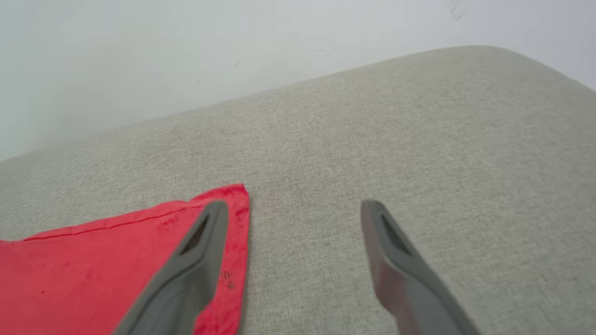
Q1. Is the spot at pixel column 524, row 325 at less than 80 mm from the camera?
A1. No.

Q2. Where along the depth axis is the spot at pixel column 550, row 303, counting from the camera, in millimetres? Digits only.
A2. 158

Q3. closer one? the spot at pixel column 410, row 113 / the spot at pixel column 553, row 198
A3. spot at pixel column 553, row 198

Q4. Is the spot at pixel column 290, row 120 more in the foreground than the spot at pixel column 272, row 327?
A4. No.

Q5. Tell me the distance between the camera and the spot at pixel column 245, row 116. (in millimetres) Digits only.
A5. 358

